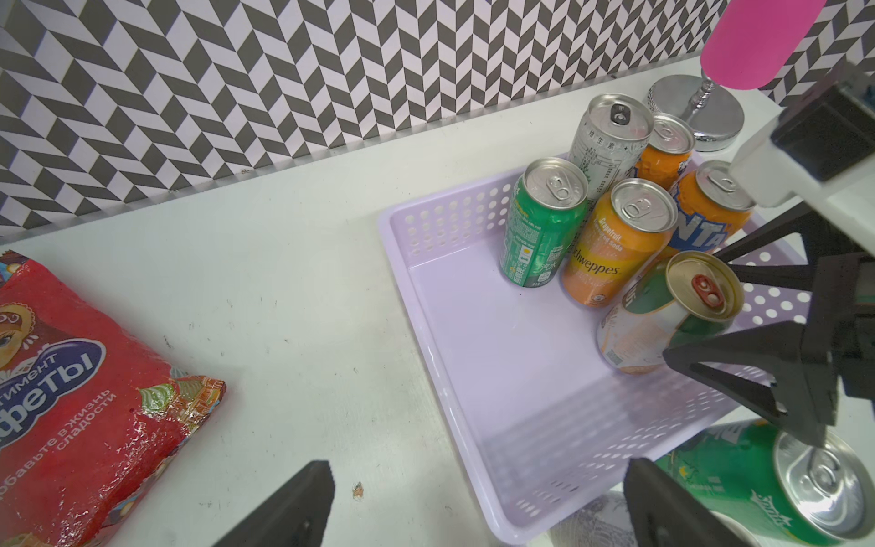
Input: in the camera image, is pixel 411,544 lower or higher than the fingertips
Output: lower
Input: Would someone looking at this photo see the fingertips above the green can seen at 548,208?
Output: no
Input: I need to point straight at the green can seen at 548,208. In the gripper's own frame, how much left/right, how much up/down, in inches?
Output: right: 2.7, then up: 1.4
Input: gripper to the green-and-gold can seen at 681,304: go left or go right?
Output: right
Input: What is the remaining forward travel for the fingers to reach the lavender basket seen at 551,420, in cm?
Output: 14.2
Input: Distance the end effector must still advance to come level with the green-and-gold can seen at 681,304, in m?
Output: 0.125
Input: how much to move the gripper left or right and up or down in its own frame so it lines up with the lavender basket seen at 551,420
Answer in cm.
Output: right: 8.0, then down: 13.8
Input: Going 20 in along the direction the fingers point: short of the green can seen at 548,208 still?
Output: no
